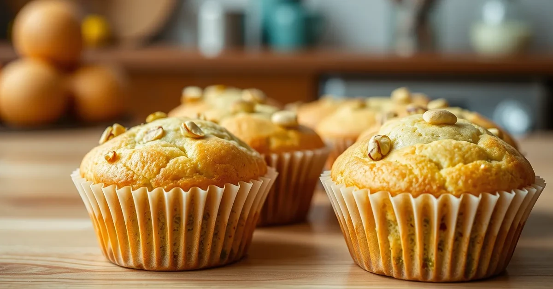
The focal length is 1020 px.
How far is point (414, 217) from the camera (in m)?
0.320
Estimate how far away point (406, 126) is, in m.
0.338
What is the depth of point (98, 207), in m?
0.346
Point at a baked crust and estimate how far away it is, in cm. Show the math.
Position in the image: (434, 161)
Edge pixels: (336, 161), (528, 162)
Apparent size = √((528 - 336)² + (162 - 161)²) = 192 px
True size ≈ 6.1 cm
Distance from the camera = focal length × true size / apparent size = 1020 × 6.1 / 192 = 32.4 cm
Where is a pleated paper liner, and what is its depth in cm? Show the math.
Position in the image: (432, 231)
Edge pixels: (340, 228), (520, 233)
Apparent size = √((520 - 340)² + (233 - 228)²) = 180 px
True size ≈ 5.7 cm
Distance from the camera = focal length × true size / apparent size = 1020 × 5.7 / 180 = 32.3 cm
